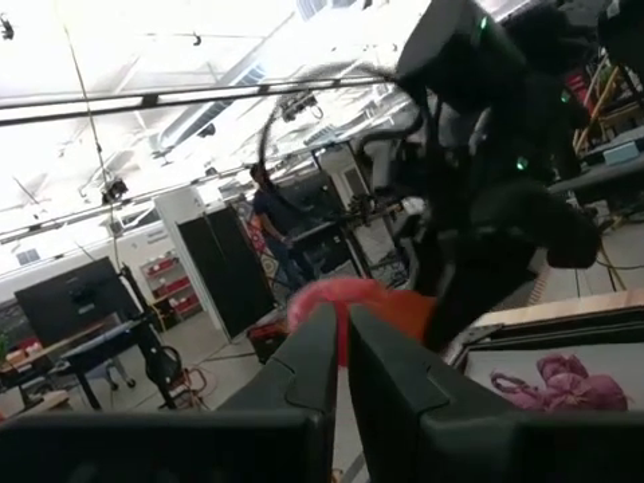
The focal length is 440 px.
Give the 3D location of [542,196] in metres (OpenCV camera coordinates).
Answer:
(0.113, -0.023, 0.228)

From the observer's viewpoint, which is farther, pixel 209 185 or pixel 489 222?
pixel 209 185

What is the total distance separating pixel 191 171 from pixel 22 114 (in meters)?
2.695

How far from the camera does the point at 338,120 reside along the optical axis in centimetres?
526.0

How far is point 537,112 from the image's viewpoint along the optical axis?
0.296 m

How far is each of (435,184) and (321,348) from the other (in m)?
0.229

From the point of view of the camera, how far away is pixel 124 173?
16.282 ft

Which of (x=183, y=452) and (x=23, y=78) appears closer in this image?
(x=183, y=452)

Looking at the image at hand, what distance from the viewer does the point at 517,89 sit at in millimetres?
293

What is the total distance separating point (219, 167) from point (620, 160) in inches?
185.90

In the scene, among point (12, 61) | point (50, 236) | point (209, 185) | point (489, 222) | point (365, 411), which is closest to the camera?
point (365, 411)

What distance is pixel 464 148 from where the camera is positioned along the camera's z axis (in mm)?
293

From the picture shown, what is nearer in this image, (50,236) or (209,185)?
(50,236)

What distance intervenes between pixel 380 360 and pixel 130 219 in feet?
17.777

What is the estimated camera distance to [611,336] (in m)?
0.605

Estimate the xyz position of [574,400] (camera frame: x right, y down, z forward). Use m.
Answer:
(0.251, 0.158, 0.440)

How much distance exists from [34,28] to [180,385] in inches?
110.72

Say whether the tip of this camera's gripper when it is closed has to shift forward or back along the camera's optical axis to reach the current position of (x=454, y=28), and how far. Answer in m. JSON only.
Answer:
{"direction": "forward", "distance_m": 0.154}

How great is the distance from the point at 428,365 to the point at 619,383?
0.570 m

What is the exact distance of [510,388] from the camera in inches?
23.05

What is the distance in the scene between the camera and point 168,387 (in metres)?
3.323

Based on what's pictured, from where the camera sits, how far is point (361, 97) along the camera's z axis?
209.04 inches

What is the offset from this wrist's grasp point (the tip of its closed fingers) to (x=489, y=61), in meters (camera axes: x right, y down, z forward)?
(0.100, -0.134, 0.168)

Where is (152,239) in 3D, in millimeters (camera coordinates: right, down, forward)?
(-2025, -25, 5079)

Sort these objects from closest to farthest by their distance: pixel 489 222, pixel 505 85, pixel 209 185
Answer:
pixel 489 222, pixel 505 85, pixel 209 185

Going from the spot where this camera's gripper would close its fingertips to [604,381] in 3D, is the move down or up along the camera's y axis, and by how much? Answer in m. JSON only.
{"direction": "down", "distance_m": 0.127}

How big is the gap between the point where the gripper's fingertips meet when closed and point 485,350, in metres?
0.683
